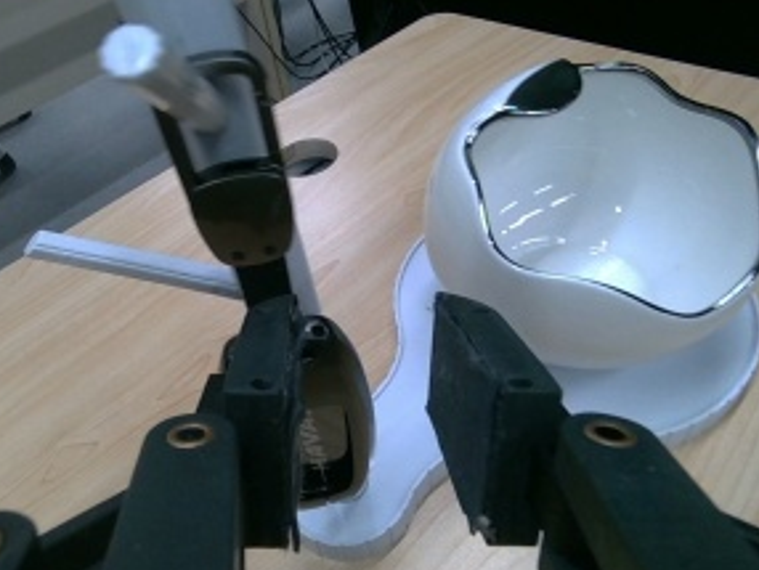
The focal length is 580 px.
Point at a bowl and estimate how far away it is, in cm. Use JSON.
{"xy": [603, 234], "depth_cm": 28.6}
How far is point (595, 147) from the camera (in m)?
0.277
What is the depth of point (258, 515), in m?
0.076
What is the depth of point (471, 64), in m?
0.481
